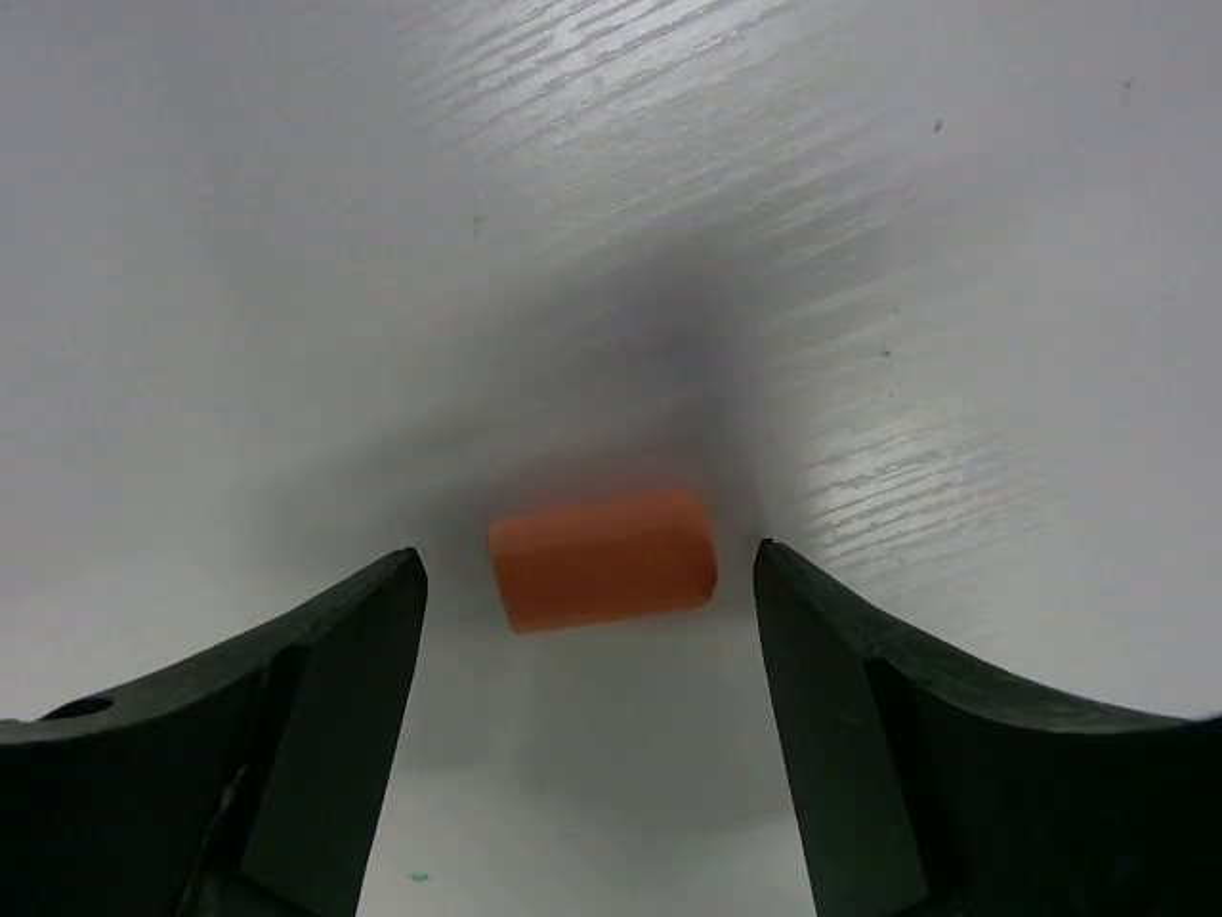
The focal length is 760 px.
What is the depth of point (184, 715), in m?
0.069
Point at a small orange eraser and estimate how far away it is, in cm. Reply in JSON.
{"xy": [602, 558], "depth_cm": 14.3}
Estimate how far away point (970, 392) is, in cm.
14.5
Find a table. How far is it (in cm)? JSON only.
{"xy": [289, 230], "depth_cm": 14.0}
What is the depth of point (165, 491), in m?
0.159
